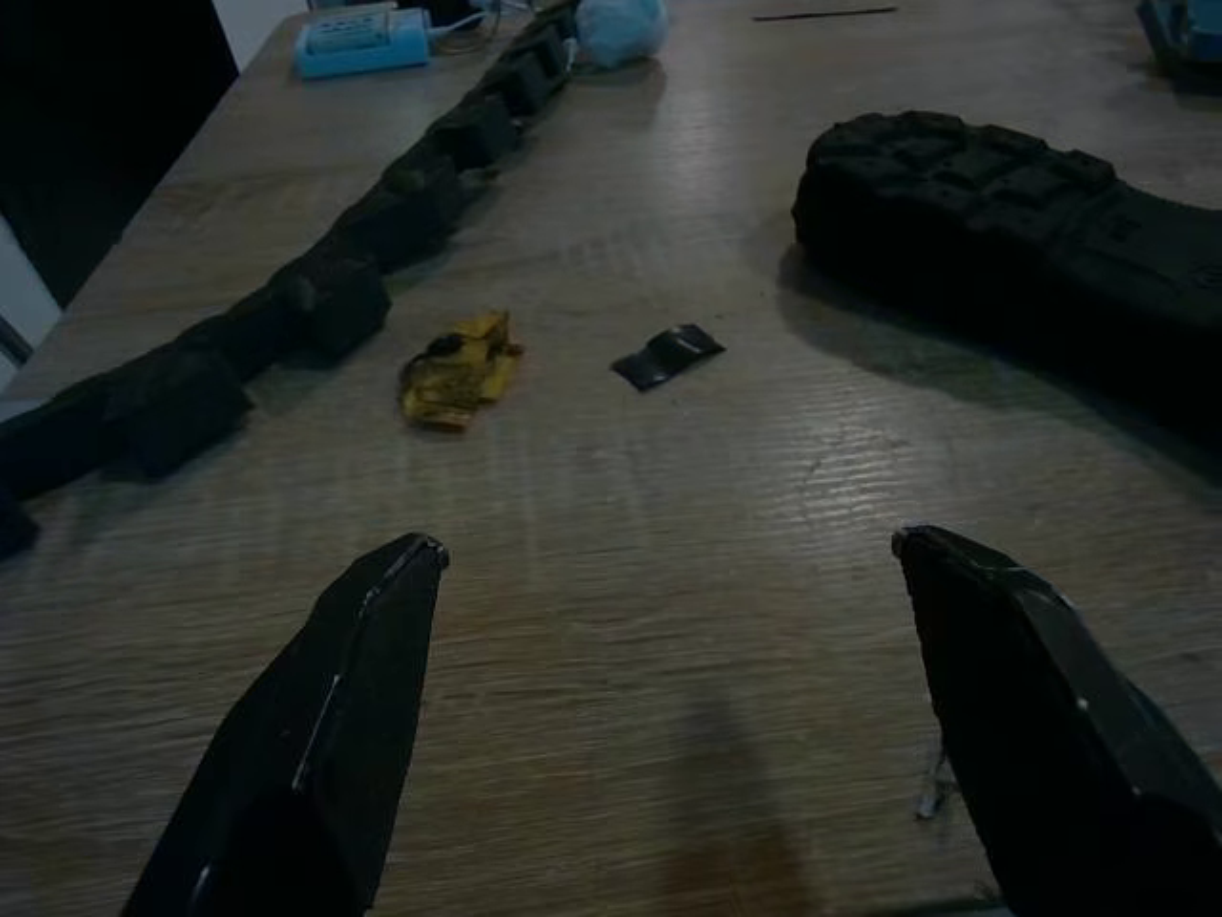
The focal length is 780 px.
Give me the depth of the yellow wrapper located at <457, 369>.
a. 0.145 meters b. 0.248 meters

b

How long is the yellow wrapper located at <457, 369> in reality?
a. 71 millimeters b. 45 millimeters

b

